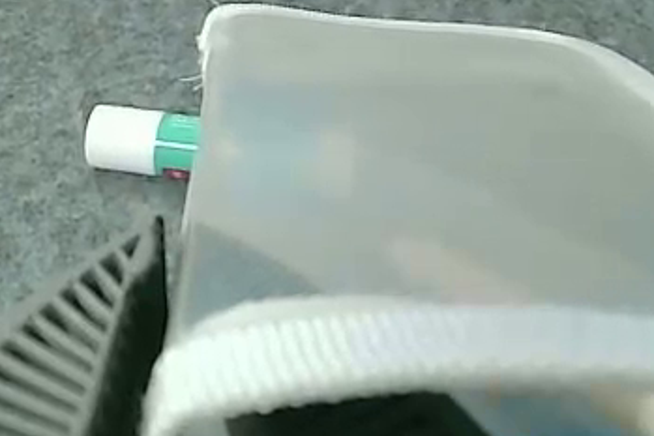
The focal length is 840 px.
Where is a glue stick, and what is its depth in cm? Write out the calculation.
Location: (137, 141)
Endpoints: (137, 173), (146, 110)
Span in pixels = √((146 − 137)² + (173 − 110)²) = 64 px
Actual span ≈ 1.8 cm
Distance from the camera = focal length × actual span / span in pixels = 840 × 1.8 / 64 = 23.6 cm
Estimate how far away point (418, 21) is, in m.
0.262
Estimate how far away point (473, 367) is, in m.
0.091
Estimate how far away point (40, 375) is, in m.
0.096
